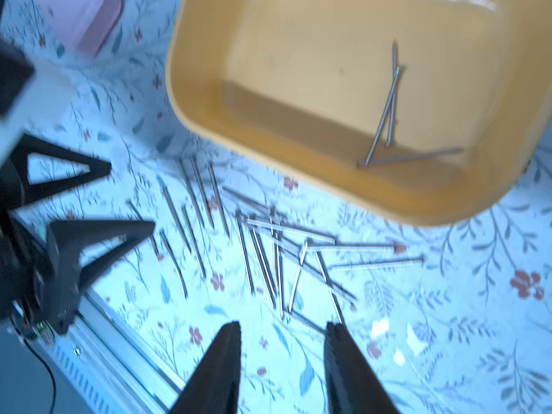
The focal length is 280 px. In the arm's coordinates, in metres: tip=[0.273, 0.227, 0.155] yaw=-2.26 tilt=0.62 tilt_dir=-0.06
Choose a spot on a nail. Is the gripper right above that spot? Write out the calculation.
Nail: at (209, 163)
Going straight down, the gripper lands at: (358, 248)
Gap right in the picture ≈ -0.150 m
Gap up in the picture ≈ 0.067 m
Picture right, in the arm's axes = (cos(yaw), sin(yaw)) = (cos(-2.26), sin(-2.26)) = (-0.636, -0.772)
Picture up, in the arm's axes = (-sin(yaw), cos(yaw)) = (0.772, -0.636)
Move = gap right × picture right + gap up × picture up = -0.150 × (-0.636, -0.772) + 0.067 × (0.772, -0.636) = (0.147, 0.073) m
Goal = tip + move = (0.273, 0.227) + (0.147, 0.073) = (0.420, 0.300) m
Distance to move = √(0.147² + 0.073²) = 0.164 m
Lined up (within 0.02 m)? 0.164 ≥ 0.02, so no
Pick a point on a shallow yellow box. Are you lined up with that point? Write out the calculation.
Shallow yellow box: at (299, 6)
Going straight down, the gripper lands at: (358, 248)
Gap right in the picture ≈ -0.051 m
Gap up in the picture ≈ 0.196 m
Picture right, in the arm's axes = (cos(yaw), sin(yaw)) = (cos(-2.26), sin(-2.26)) = (-0.636, -0.772)
Picture up, in the arm's axes = (-sin(yaw), cos(yaw)) = (0.772, -0.636)
Move = gap right × picture right + gap up × picture up = -0.051 × (-0.636, -0.772) + 0.196 × (0.772, -0.636) = (0.184, -0.085) m
Goal = tip + move = (0.273, 0.227) + (0.184, -0.085) = (0.457, 0.142) m
Distance to move = √(0.184² + (-0.085)²) = 0.203 m
Lined up (within 0.02 m)? 0.203 ≥ 0.02, so no
